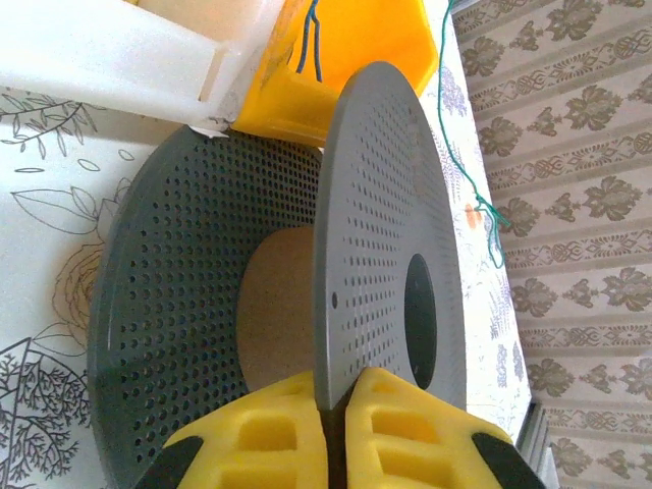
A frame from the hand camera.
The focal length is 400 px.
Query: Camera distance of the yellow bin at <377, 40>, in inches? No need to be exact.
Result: Approx. 9 in
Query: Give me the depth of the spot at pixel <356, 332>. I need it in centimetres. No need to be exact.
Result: Approx. 9 cm
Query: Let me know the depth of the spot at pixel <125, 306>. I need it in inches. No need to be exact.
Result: Approx. 5 in
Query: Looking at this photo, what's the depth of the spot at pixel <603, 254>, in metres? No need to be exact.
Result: Approx. 0.61 m
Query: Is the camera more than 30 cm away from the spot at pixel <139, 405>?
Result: No
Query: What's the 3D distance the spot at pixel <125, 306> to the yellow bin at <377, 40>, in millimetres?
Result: Approx. 203 mm
